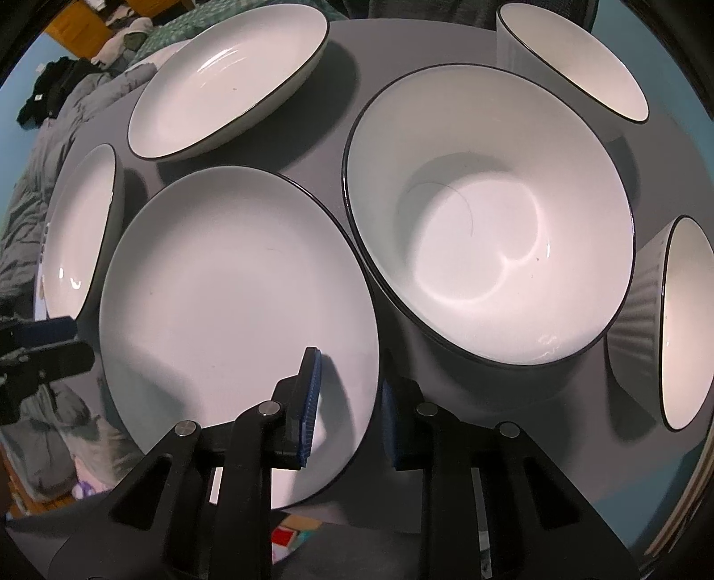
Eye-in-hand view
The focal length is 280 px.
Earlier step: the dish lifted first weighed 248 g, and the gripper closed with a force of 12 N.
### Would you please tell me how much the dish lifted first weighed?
The dish lifted first weighed 248 g.

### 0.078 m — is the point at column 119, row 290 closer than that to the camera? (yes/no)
no

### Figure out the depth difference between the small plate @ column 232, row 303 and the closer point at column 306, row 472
The offset in depth of the small plate @ column 232, row 303 relative to the point at column 306, row 472 is 0.036 m.

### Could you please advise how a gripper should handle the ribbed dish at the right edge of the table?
Grip it gently by the rim and lift it slowly so that it doesn't chip or knock its neighbours.

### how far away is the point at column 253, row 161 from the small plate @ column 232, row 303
The Euclidean distance from the small plate @ column 232, row 303 to the point at column 253, row 161 measures 0.099 m.

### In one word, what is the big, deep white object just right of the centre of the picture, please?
Bowl

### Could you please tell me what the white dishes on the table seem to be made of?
Glazed ceramic

